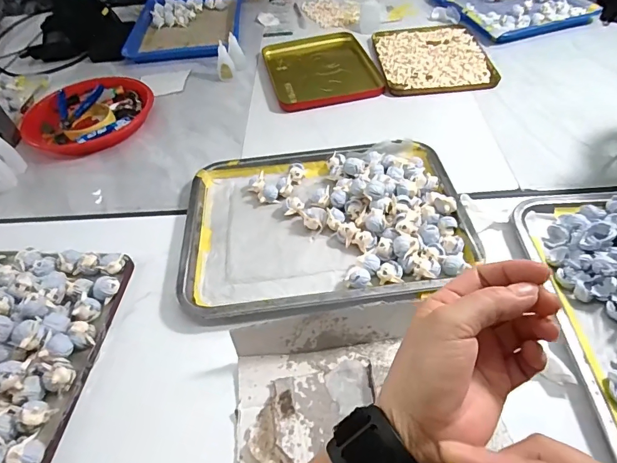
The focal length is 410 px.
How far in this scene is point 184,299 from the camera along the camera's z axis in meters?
0.442

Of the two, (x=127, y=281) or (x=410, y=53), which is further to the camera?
(x=410, y=53)

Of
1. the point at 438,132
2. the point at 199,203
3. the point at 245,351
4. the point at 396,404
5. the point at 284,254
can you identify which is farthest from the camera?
the point at 438,132

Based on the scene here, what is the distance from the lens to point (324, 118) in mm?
713

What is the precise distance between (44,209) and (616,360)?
2.469ft

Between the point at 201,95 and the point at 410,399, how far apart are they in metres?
0.746

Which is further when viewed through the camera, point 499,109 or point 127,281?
point 499,109

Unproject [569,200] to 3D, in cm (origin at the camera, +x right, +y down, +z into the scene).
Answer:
(32.8, -3.9, 50.3)

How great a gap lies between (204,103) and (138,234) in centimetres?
33.8

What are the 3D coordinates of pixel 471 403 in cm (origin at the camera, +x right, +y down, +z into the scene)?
(8.7, 9.2, 21.5)

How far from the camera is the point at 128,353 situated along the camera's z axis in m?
0.431

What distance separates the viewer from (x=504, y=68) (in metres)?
0.759

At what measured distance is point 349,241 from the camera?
1.596ft

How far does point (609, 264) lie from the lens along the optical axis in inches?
16.38

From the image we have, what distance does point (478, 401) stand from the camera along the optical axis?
0.719 feet

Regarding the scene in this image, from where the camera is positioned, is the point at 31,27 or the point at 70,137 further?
the point at 31,27

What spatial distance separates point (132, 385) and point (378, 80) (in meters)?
0.649

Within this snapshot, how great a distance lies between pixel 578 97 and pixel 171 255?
0.705 meters

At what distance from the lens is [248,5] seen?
111.7 centimetres

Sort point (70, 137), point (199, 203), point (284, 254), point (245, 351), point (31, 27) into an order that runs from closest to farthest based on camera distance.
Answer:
point (245, 351) → point (284, 254) → point (199, 203) → point (70, 137) → point (31, 27)

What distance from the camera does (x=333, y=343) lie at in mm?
403

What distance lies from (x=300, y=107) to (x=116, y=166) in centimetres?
33.2

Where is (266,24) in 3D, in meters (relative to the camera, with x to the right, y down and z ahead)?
(-0.104, -0.519, 1.017)
